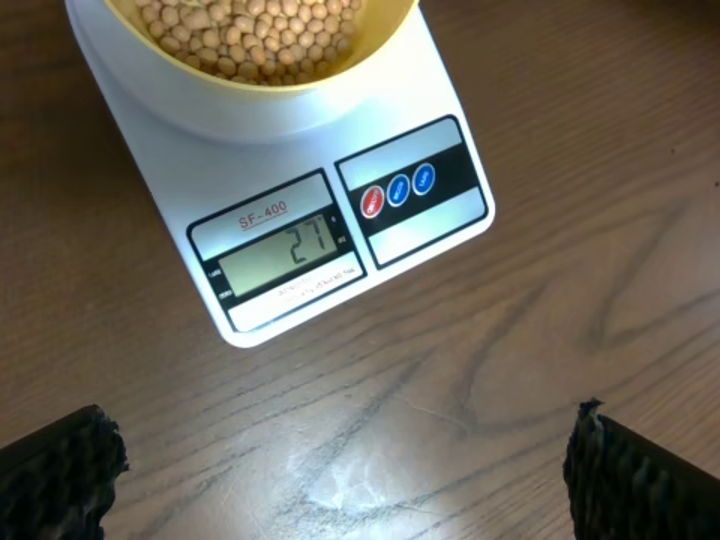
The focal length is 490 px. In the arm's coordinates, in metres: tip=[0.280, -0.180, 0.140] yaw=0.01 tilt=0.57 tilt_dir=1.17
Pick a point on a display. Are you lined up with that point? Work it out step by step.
Display: pixel (302, 245)
Spot straight below the gripper: (270, 356)
Gap right in the image ≈ 0.012 m
Gap up in the image ≈ 0.053 m
Image right, in the arm's axes = (cos(yaw), sin(yaw)) = (cos(0.01), sin(0.01)) = (1.000, 0.010)
Image up, in the arm's axes = (-sin(yaw), cos(yaw)) = (-0.010, 1.000)
Move = gap right × image right + gap up × image up = 0.012 × (1.000, 0.010) + 0.053 × (-0.010, 1.000) = (0.011, 0.053) m
New position = tip + move = (0.280, -0.180) + (0.011, 0.053) = (0.291, -0.127) m
Distance to move = √(0.011² + 0.053²) = 0.054 m
Lined up (within 0.02 m)? 0.054 ≥ 0.02, so no
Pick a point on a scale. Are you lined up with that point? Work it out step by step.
Scale: pixel (308, 212)
Spot straight below the gripper: (270, 356)
Gap right in the image ≈ 0.014 m
Gap up in the image ≈ 0.068 m
Image right, in the arm's axes = (cos(yaw), sin(yaw)) = (cos(0.01), sin(0.01)) = (1.000, 0.010)
Image up, in the arm's axes = (-sin(yaw), cos(yaw)) = (-0.010, 1.000)
Move = gap right × image right + gap up × image up = 0.014 × (1.000, 0.010) + 0.068 × (-0.010, 1.000) = (0.013, 0.068) m
New position = tip + move = (0.280, -0.180) + (0.013, 0.068) = (0.293, -0.112) m
Distance to move = √(0.013² + 0.068²) = 0.069 m
Lined up (within 0.02 m)? 0.069 ≥ 0.02, so no
